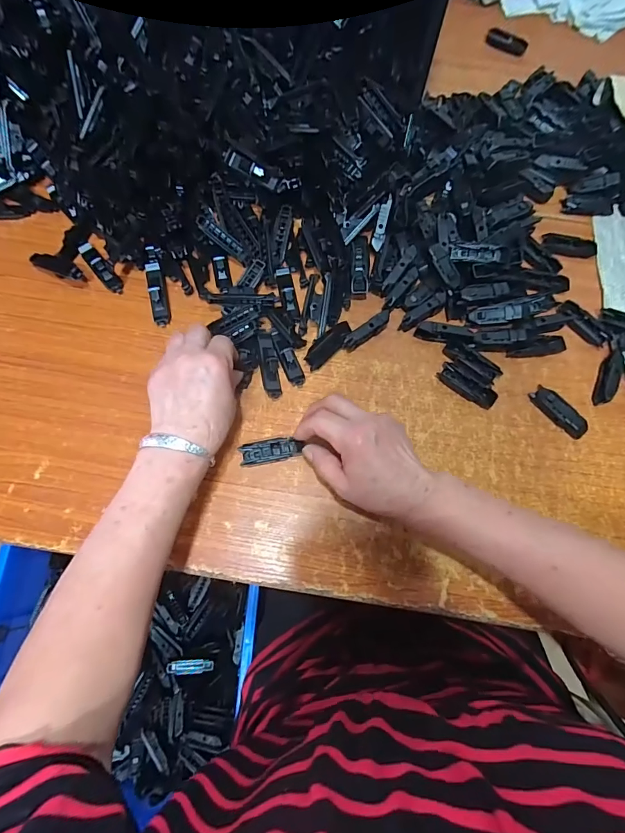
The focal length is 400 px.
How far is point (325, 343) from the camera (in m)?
0.446
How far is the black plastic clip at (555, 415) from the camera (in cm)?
43.8
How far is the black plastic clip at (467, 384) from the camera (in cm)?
44.7
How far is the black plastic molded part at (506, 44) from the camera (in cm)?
63.1
